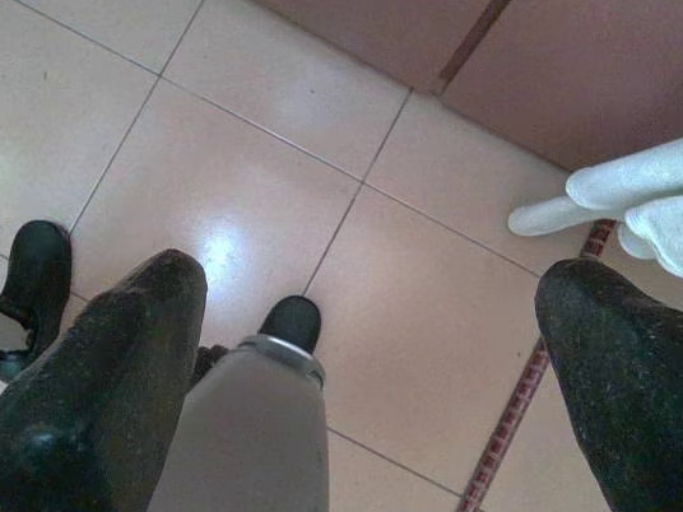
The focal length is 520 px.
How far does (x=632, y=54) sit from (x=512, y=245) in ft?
0.971

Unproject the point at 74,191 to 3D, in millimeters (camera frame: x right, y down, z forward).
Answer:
(-340, -82, 638)

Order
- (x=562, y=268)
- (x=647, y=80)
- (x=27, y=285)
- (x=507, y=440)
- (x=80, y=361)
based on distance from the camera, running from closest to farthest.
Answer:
(x=80, y=361), (x=562, y=268), (x=647, y=80), (x=27, y=285), (x=507, y=440)

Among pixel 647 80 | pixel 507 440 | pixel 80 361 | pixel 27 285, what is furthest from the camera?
pixel 507 440

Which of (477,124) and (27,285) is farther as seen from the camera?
(477,124)

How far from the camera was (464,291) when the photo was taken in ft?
2.220

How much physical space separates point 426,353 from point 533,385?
0.153 m

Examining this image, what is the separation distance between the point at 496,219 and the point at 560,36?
0.919 ft

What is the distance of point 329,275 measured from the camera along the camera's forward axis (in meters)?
0.668

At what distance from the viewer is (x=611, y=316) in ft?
0.254

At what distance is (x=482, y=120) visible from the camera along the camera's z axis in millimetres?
629

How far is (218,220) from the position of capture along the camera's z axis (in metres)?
0.656

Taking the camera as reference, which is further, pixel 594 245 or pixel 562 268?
pixel 594 245

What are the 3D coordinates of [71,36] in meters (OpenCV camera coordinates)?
(-0.348, -0.284, 0.644)

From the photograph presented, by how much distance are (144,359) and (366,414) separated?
0.624 meters

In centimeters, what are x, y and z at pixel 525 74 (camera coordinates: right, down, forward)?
(18.3, -18.1, 51.0)

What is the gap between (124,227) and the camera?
645 mm

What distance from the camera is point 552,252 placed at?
2.256 ft

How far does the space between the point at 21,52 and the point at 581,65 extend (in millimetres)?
658

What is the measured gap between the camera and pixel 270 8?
662 mm

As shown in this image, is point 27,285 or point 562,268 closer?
point 562,268

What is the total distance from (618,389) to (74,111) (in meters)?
0.712

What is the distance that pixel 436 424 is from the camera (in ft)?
2.178
